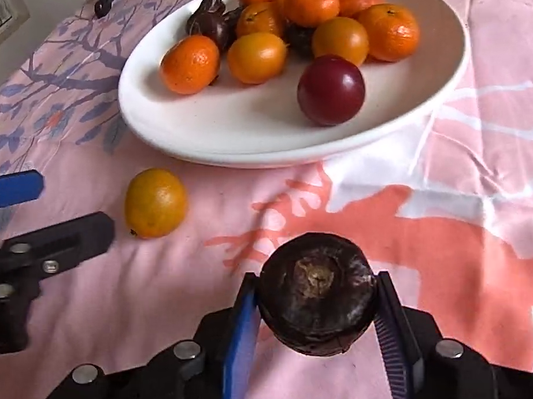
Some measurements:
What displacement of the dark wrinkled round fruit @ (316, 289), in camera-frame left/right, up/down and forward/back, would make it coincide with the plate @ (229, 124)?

Left by 2.2 inches, then up by 2.9 inches, then forward by 4.4 inches.

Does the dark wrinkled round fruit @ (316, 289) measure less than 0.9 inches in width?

Nope.

